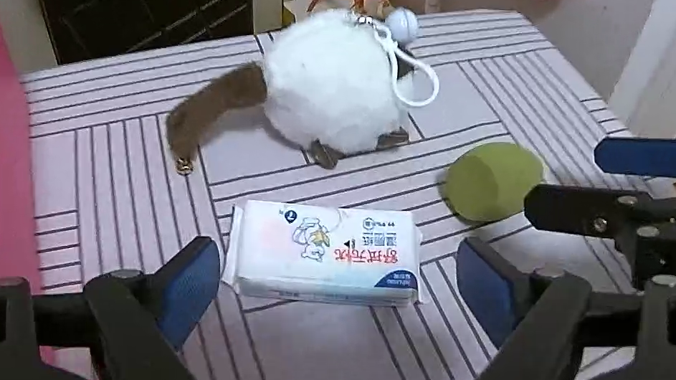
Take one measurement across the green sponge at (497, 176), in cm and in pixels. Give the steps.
Real size ≈ 4.9 cm
Endpoints: (457, 216), (526, 148)
Size in pixels = √((526 - 457)² + (216 - 148)²) = 97 px
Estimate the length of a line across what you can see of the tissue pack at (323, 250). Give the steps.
Real size ≈ 4.2 cm
Endpoints: (320, 301), (327, 208)
Size in pixels = √((327 - 320)² + (301 - 208)²) = 93 px
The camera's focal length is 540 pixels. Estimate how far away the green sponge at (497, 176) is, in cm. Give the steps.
Depth = focal length × real size / size in pixels = 540 × 4.9 / 97 = 27.3 cm
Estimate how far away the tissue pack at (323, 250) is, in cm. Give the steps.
Depth = focal length × real size / size in pixels = 540 × 4.2 / 93 = 24.4 cm
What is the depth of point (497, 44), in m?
0.389
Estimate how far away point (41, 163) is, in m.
0.272
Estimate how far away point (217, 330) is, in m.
0.217
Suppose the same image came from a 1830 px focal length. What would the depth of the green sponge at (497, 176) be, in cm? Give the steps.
Depth = focal length × real size / size in pixels = 1830 × 4.9 / 97 = 92.4 cm
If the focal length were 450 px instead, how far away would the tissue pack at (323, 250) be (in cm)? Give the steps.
Depth = focal length × real size / size in pixels = 450 × 4.2 / 93 = 20.3 cm
